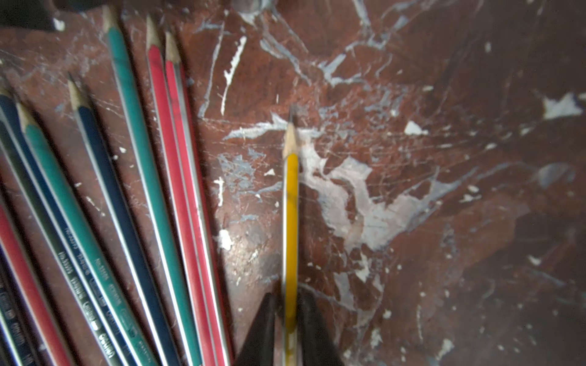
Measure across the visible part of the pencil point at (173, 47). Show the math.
Actual size ≈ 1.3 cm
Edge pixels: (173, 35), (173, 63)
Size in pixels = 63 - 35 = 28 px
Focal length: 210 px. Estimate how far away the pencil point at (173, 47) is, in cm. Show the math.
Distance from the camera = focal length · actual size / size in pixels = 210 · 1.3 / 28 = 9.8 cm
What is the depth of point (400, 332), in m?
0.09
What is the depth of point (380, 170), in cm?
8.6
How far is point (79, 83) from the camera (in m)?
0.10
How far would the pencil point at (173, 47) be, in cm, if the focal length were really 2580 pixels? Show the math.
Distance from the camera = focal length · actual size / size in pixels = 2580 · 1.3 / 28 = 119.8 cm
